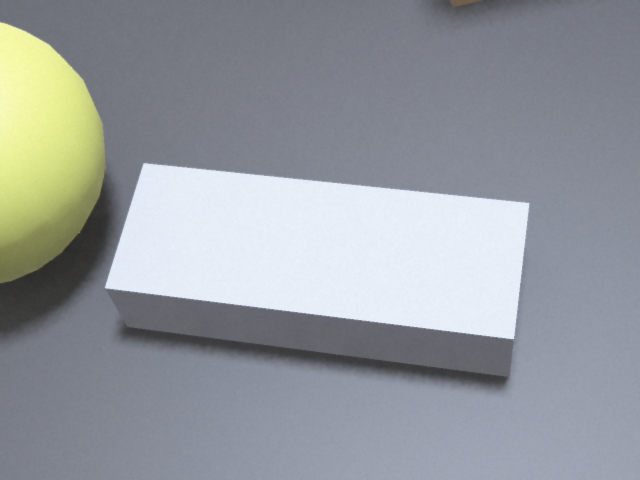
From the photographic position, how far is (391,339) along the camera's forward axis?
0.294 m

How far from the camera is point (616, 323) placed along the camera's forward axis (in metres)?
0.305

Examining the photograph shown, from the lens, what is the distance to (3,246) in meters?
0.291

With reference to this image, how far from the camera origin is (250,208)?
307 millimetres

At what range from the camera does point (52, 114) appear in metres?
0.291

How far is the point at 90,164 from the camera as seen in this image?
303 millimetres

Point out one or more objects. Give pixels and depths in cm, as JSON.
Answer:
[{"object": "block", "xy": [323, 267], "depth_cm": 29.6}]

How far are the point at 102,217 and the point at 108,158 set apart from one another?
21 millimetres

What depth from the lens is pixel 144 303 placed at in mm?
303

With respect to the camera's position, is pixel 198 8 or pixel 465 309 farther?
pixel 198 8

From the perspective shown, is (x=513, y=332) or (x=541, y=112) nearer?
(x=513, y=332)

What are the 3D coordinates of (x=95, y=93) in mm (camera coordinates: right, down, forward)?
(-73, -47, 364)

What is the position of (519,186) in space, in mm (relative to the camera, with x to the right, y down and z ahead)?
(59, -16, 330)

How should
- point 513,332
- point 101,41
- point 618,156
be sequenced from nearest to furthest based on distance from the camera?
1. point 513,332
2. point 618,156
3. point 101,41

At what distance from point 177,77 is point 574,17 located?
0.129m

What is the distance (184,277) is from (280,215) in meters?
0.031

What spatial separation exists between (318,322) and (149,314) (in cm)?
4.9

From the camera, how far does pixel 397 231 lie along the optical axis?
299 millimetres
